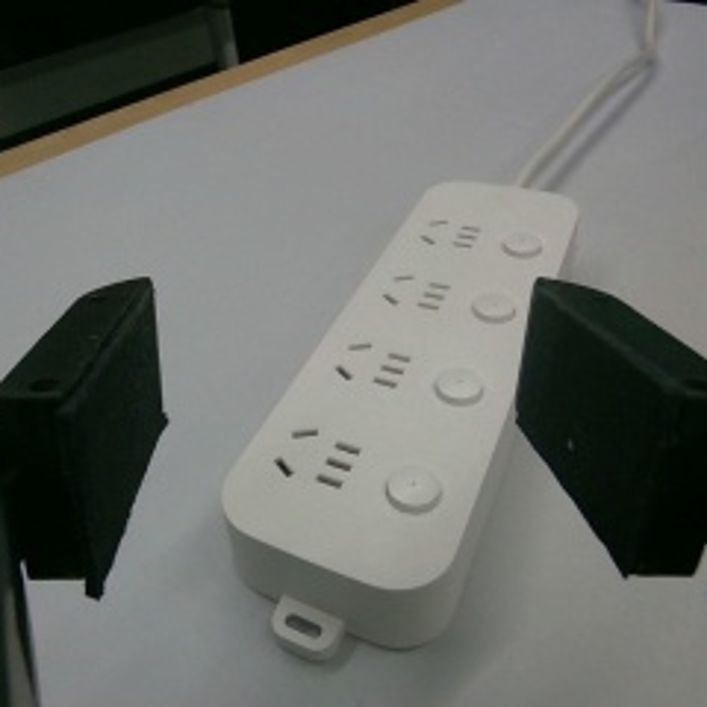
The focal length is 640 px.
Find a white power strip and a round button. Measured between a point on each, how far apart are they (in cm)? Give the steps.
White power strip: at (360, 484), depth ≈ 17.5 cm
Round button: at (413, 487), depth ≈ 17.0 cm
Gap across the image ≈ 1.4 cm
Depth gap = 17.5 − 17.0 = 0.5 cm
Distance = √(gap across the image² + depth gap²) = √(1.4² + 0.5²) = 1.5 cm
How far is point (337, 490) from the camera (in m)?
0.174
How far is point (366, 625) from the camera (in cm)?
16.5
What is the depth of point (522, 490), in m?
0.202
